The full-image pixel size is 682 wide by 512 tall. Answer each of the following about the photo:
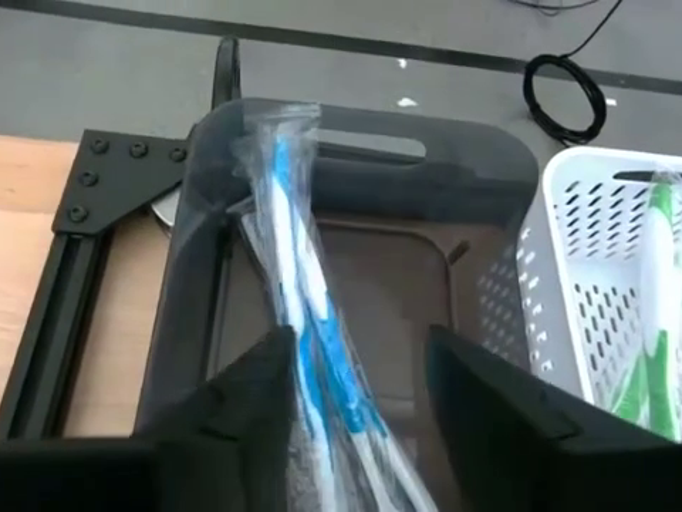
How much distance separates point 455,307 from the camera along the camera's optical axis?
0.25m

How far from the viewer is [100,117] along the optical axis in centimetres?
127.4

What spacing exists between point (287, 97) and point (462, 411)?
142.9cm

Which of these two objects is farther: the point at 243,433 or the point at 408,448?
the point at 408,448

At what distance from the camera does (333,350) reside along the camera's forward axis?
0.547 ft

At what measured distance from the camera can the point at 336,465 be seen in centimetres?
15.1

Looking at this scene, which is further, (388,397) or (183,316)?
(388,397)

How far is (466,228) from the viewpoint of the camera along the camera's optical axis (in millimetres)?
257

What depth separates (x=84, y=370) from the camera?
0.673ft

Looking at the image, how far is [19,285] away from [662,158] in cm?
29.9

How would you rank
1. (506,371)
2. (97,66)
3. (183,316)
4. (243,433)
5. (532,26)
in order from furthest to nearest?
(532,26) > (97,66) > (183,316) > (506,371) > (243,433)

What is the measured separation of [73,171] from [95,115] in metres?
1.25

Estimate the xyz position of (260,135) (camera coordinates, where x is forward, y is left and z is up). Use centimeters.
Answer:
(19.0, 3.3, 5.0)

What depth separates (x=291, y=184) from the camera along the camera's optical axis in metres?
0.18

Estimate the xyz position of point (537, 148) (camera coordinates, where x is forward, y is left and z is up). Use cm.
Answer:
(145.3, -60.5, 33.1)

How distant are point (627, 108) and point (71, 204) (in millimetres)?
1806

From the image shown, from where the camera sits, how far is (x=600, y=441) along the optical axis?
0.191 feet

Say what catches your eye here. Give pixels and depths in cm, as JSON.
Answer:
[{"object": "wrapped blue toothbrush", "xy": [297, 270], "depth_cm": 17.7}, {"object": "grey bin", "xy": [198, 242], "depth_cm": 19.9}]
